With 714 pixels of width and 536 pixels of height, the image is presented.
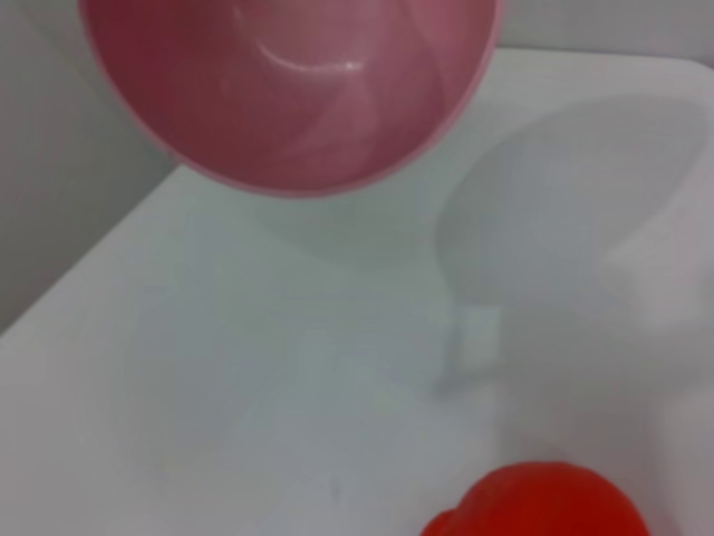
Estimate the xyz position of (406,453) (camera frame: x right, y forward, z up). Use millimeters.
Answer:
(19, 310, -84)

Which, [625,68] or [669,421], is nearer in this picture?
[669,421]

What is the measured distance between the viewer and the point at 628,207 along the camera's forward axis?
13.61 inches

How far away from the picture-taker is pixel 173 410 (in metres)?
0.40

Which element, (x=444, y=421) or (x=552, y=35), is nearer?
(x=444, y=421)

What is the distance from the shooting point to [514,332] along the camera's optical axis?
1.072ft

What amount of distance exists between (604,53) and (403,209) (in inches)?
6.54

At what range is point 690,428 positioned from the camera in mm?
262

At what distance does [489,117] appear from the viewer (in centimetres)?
44.5

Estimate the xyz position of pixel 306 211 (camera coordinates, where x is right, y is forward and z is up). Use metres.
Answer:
(-0.041, 0.468, 0.040)

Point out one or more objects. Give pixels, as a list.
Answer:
- smooth pink plastic bowl (291, 89)

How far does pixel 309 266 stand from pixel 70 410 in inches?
7.02

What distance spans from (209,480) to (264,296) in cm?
12.1

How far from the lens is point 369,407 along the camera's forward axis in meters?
0.34

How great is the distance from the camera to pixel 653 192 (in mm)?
345

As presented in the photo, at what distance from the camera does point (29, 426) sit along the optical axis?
0.44 meters

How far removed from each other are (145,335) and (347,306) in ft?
0.50

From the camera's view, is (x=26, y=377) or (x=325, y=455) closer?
(x=325, y=455)
